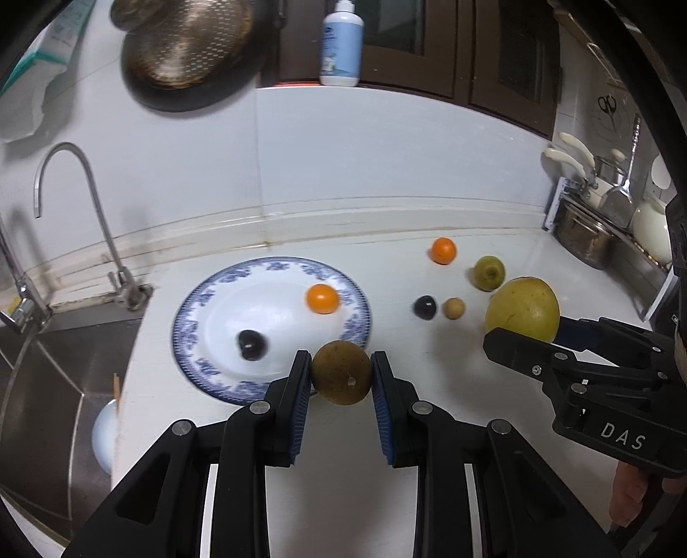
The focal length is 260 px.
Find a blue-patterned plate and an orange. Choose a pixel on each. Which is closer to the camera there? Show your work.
Blue-patterned plate: pixel (261, 295), depth ≈ 30.9 cm
Orange: pixel (320, 297), depth ≈ 27.9 cm
Comparison: 27.9 < 30.9
Answer: orange
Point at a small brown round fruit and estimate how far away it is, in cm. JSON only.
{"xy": [342, 371], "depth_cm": 10.3}
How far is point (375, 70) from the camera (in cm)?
33.3
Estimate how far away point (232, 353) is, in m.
0.242
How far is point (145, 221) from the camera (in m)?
0.330
